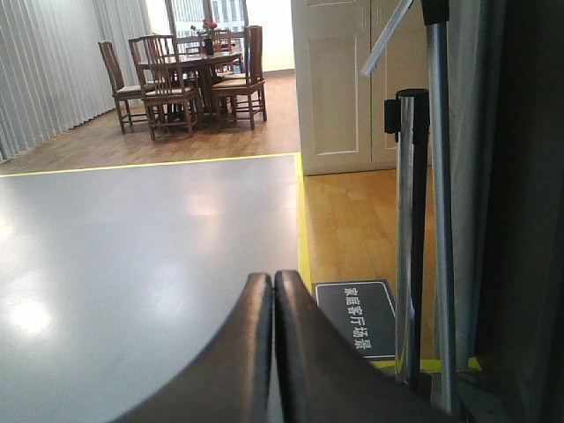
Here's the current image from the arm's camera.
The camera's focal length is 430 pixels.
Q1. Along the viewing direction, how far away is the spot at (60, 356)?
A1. It's 146.8 cm away.

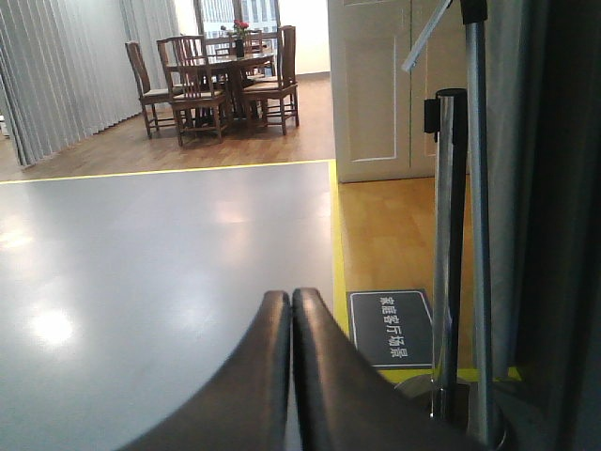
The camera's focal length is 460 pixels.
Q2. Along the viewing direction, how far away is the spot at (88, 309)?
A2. It's 184.9 cm away.

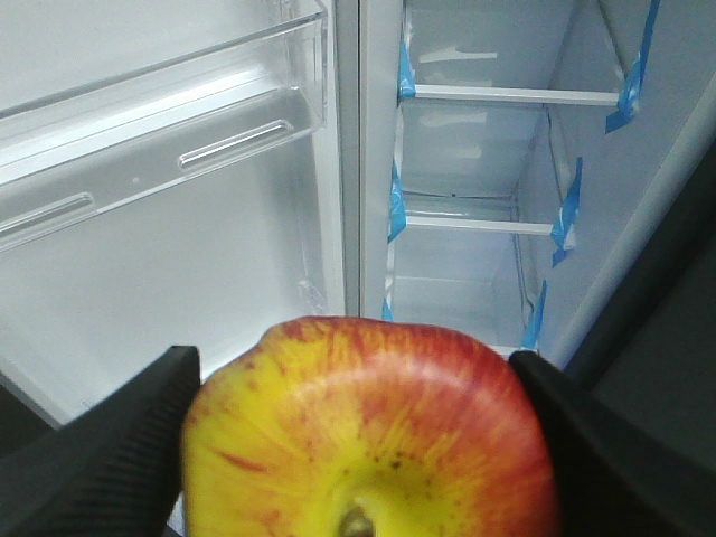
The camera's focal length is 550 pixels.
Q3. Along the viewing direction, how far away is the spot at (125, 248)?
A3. It's 42.5 cm away.

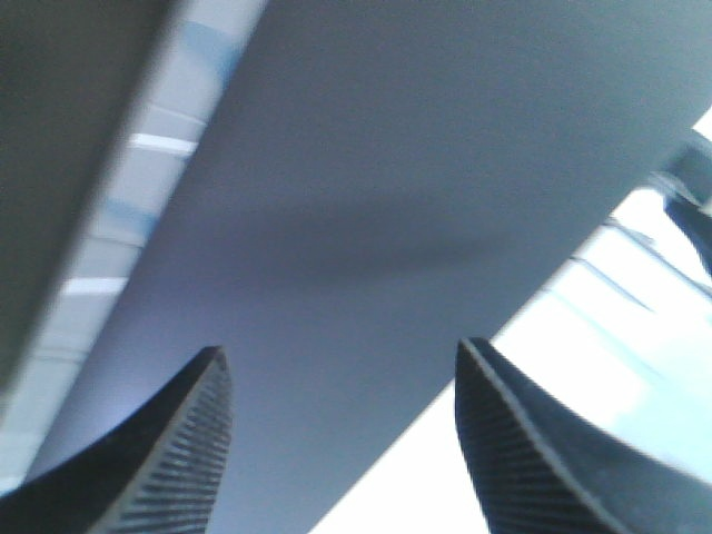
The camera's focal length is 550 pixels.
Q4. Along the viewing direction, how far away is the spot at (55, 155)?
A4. It's 17.4 cm away.

